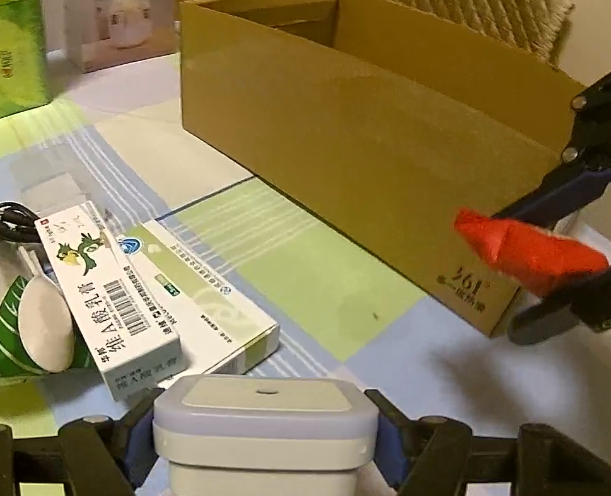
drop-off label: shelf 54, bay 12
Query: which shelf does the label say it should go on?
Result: shelf 54
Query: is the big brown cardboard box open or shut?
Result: open
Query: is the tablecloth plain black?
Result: no, it's a light plaid
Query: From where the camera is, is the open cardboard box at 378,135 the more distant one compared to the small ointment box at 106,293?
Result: yes
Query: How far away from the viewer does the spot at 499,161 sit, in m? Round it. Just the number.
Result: 0.23
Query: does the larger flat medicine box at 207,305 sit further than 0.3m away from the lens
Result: no
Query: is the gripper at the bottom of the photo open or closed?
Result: closed around a pale container
